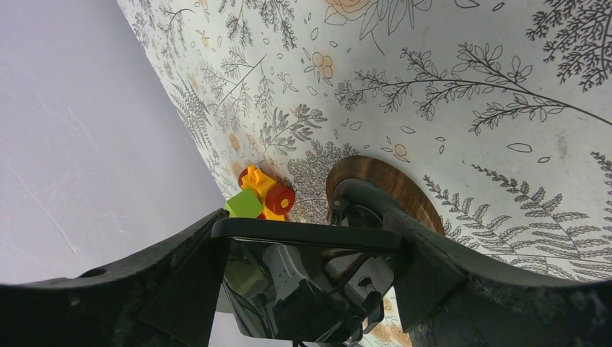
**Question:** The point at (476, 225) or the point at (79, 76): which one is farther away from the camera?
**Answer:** point at (79, 76)

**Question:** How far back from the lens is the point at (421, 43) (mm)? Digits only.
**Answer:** 133

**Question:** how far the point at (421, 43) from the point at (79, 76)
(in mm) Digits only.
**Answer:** 533

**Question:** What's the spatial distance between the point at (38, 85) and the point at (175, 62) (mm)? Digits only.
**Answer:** 250

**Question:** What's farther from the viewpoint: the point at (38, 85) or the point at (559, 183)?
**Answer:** point at (38, 85)

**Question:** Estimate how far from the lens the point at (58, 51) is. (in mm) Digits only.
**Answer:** 458

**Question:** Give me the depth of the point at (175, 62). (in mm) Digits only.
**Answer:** 361

